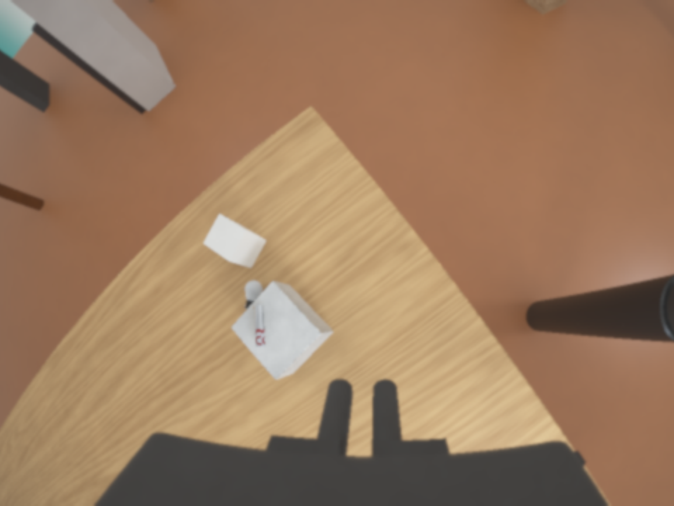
depth to the block at column 235, row 242 (m): 0.396
the bulb at column 252, row 293 distance to camera (m): 0.418
farther-by the surface at column 433, row 48 vs the surface at column 301, row 342 (m): 0.775
depth to the surface at column 660, row 173 (m): 0.846
camera range to the battery at column 259, row 325 (m): 0.364
